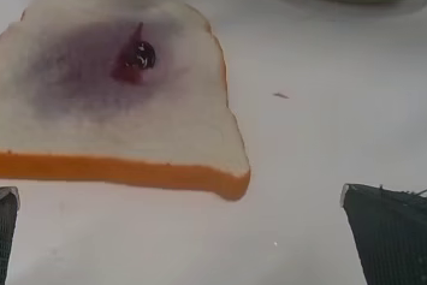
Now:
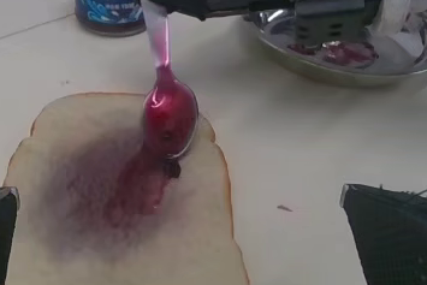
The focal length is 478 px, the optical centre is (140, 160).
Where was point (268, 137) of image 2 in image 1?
[266, 38]
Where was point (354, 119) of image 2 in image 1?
[353, 28]
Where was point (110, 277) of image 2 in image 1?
[98, 133]
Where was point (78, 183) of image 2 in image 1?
[69, 57]
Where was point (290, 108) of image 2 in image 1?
[288, 16]
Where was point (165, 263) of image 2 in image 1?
[156, 125]
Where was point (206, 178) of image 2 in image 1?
[201, 59]
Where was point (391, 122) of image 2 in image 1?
[391, 32]
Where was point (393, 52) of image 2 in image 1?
out of view
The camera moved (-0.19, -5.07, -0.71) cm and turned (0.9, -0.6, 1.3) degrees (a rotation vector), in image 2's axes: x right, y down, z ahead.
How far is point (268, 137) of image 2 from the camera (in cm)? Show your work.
In image 1: (266, 38)
Lens distortion: small
Without the rotation = (266, 38) rotated by (-0.9, 0.6, -1.3) degrees = (268, 43)
Disparity in y = 43 - 137 = -94 px
Pixels from centre = 43 - 160 = -117 px
Depth = (focal length * move down - pixels from centre * move ahead) / disparity = (478 * (-5.07) - (-117) * (-0.71)) / (-94) = (-2423.46 - 83.07) / (-94) = -2506.53 / (-94) = 26.7 cm
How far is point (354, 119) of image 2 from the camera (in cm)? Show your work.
In image 1: (353, 28)
Lens distortion: small
Without the rotation = (353, 28) rotated by (-0.9, 0.6, -1.3) degrees = (355, 31)
Disparity in y = 31 - 119 = -88 px
Pixels from centre = 31 - 160 = -129 px
Depth = (focal length * move down - pixels from centre * move ahead) / disparity = (478 * (-5.07) - (-129) * (-0.71)) / (-88) = (-2423.46 - 91.59) / (-88) = -2515.05 / (-88) = 28.6 cm
